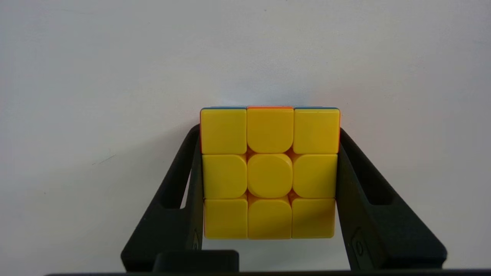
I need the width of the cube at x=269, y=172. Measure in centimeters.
2.0 centimeters
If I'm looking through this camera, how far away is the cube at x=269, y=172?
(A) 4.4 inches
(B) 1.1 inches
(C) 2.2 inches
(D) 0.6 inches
A
